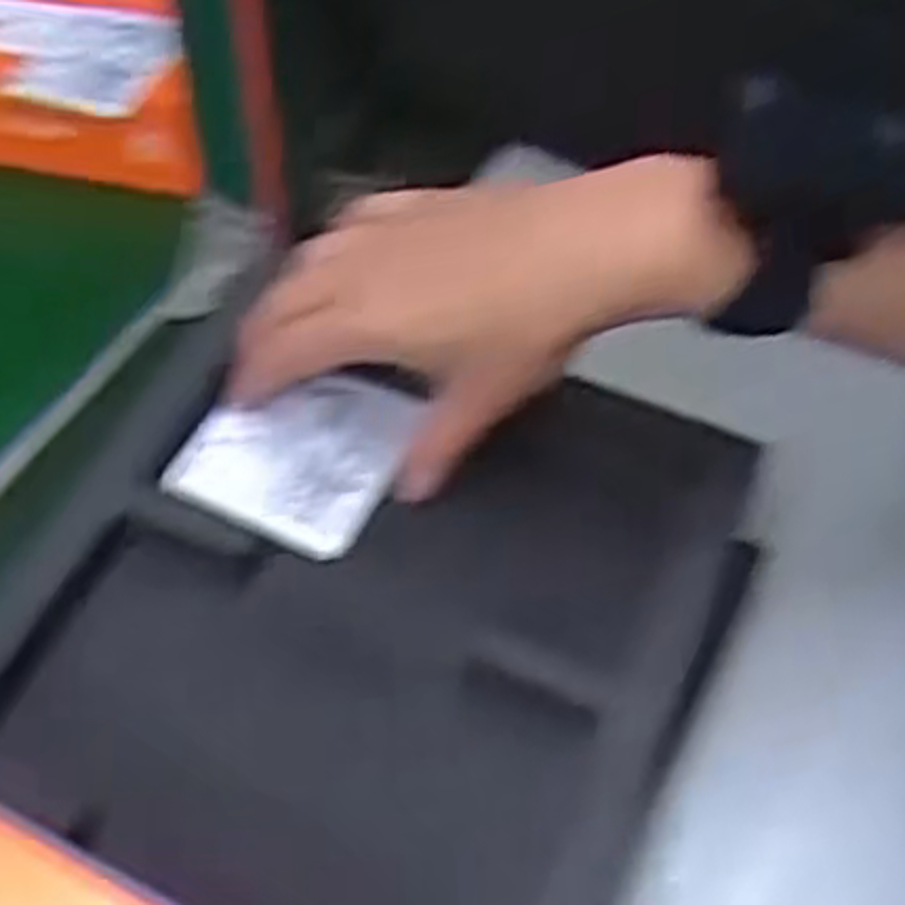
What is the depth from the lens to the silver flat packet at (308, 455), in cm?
54.7
